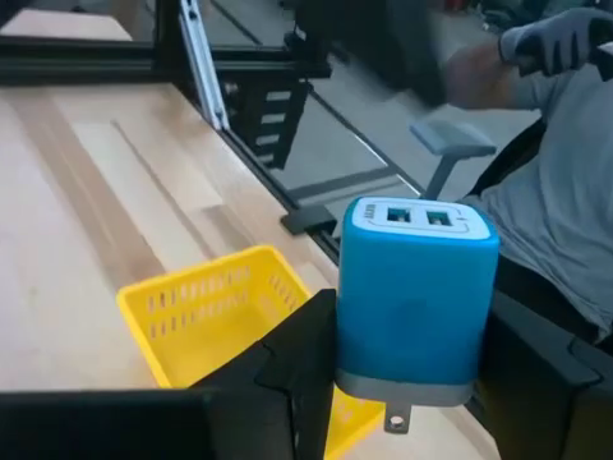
Q1. What's your best estimate of how long the blue charger near (420, 244) is?
A1. 4 cm

Q2. How wide does the blue charger near (420, 244) measure?
A2. 3 cm

Q3. Please tell me the depth of the blue charger near (420, 244) as seen from the camera.
A3. 8 cm

